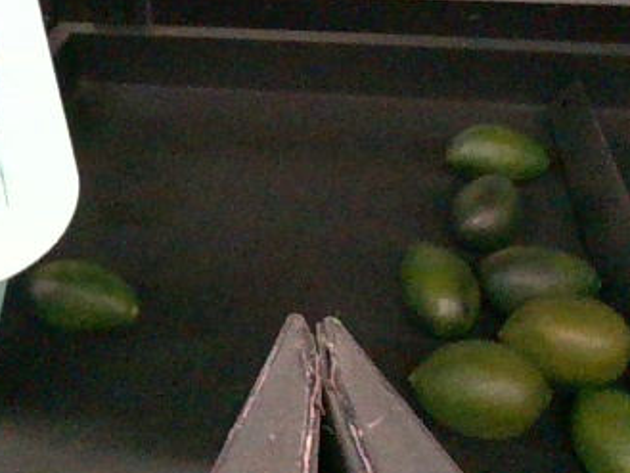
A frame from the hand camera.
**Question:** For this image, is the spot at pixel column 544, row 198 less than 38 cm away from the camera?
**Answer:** no

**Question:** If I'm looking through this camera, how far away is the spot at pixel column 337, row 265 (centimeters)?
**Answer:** 67.7 cm

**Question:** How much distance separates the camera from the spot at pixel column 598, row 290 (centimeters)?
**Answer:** 64.1 cm

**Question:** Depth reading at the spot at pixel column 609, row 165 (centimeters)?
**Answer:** 71.1 cm

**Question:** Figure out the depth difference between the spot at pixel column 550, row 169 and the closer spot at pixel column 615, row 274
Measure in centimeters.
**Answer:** 14.7 cm

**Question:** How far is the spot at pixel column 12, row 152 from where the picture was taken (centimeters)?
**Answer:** 23.1 cm

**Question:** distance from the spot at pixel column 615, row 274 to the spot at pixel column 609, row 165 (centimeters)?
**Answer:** 11.6 cm

